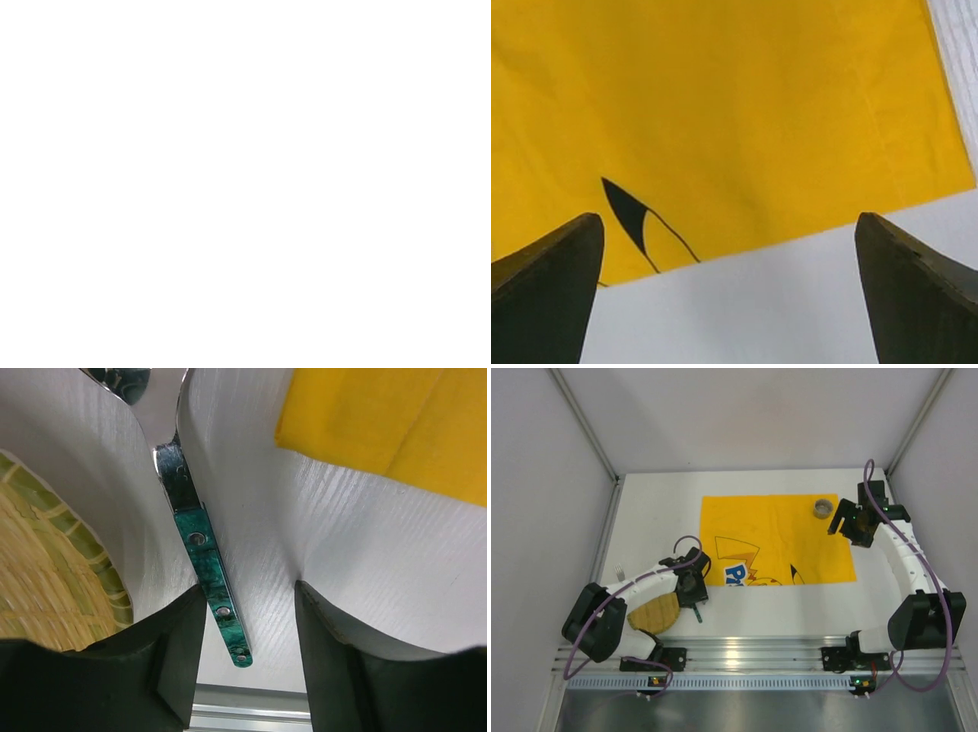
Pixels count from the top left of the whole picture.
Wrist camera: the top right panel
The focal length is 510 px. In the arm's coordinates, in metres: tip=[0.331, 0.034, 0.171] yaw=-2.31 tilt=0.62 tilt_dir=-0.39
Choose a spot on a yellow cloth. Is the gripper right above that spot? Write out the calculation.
Yellow cloth: at (651, 32)
Going straight down, the gripper lands at: (793, 111)
Gap right in the image: about -0.085 m
Gap up in the image: about 0.043 m
Image right, in the arm's axes = (cos(yaw), sin(yaw)) = (cos(-2.31), sin(-2.31)) = (-0.674, -0.739)
Image up, in the arm's axes = (-sin(yaw), cos(yaw)) = (0.739, -0.674)
Move = gap right * image right + gap up * image up = -0.085 * (-0.674, -0.739) + 0.043 * (0.739, -0.674) = (0.089, 0.034) m
Goal = tip + move = (0.331, 0.034) + (0.089, 0.034) = (0.420, 0.068) m
Length of the move = sqrt(0.089^2 + 0.034^2) = 0.095 m
Lined up (within 0.02 m)? 0.095 >= 0.02, so no
